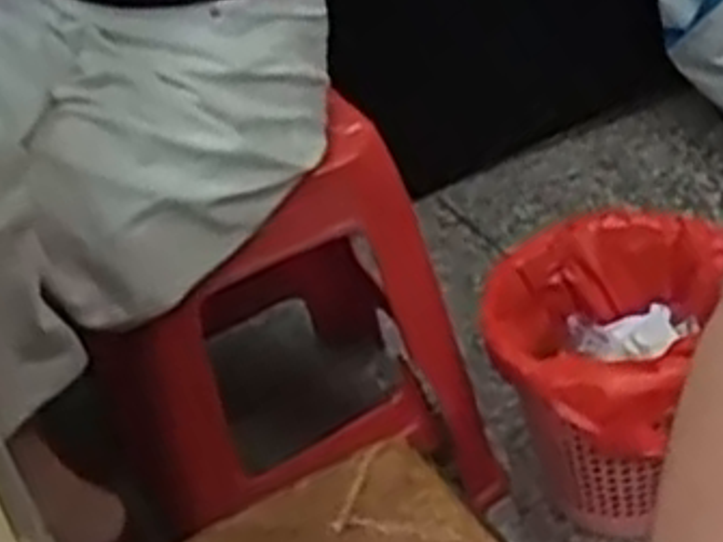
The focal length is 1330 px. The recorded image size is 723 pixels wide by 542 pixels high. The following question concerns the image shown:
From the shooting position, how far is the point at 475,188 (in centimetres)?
190.1

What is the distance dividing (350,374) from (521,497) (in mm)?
331

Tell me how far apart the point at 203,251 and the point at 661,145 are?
0.968 m

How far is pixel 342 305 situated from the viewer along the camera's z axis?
158.3 centimetres

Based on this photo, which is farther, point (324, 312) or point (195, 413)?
point (324, 312)

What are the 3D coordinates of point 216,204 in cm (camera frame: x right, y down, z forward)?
(-11.7, -5.5, 111.8)

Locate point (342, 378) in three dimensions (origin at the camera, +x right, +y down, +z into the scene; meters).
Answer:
(-0.023, 0.133, 1.653)

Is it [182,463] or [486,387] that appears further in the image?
[486,387]

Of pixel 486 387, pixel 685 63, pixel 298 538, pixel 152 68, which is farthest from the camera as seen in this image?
pixel 685 63

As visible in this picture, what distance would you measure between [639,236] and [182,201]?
50.0 cm

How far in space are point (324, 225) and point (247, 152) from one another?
0.134 metres

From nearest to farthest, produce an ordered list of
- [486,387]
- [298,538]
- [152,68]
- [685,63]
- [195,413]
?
[298,538] < [152,68] < [195,413] < [486,387] < [685,63]

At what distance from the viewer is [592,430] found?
3.943 ft

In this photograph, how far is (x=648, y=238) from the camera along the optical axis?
135.3cm

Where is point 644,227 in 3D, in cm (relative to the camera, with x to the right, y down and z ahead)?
(29.1, -4.5, 134.6)

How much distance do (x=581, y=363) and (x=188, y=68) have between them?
44.5 centimetres

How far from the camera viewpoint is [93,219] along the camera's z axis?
1.136m

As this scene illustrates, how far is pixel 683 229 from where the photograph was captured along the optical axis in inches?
51.76

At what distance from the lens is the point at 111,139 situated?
1083 mm

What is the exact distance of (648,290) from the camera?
1.362m

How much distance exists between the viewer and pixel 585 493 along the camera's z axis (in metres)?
1.343

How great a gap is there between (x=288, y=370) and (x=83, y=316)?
0.542 m

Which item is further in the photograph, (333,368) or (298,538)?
(333,368)
